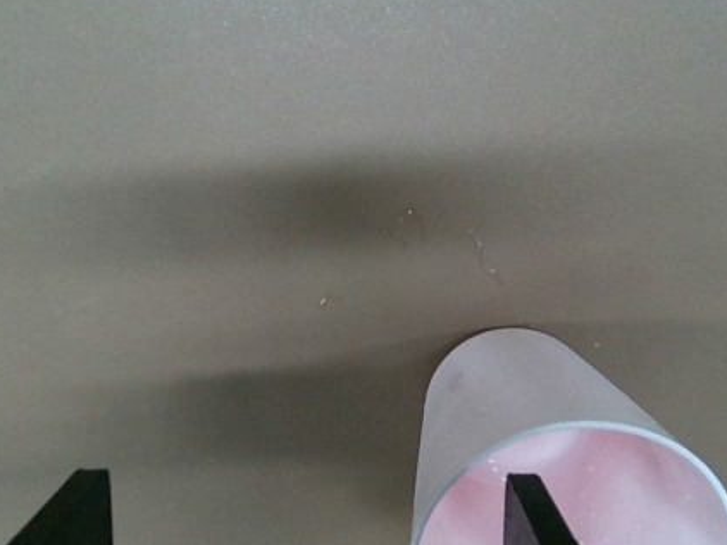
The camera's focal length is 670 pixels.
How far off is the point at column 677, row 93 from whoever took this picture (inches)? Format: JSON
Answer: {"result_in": 8.0}
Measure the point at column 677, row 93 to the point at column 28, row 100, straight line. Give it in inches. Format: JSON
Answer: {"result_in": 8.0}
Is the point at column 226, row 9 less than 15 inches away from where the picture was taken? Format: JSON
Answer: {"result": true}
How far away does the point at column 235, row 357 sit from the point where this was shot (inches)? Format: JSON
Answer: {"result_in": 9.1}
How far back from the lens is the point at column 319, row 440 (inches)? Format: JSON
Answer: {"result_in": 9.5}
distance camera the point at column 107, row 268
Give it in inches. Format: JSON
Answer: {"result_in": 8.7}
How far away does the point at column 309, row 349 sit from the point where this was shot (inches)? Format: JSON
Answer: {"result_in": 9.1}
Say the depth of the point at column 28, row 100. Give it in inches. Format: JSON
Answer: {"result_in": 8.0}
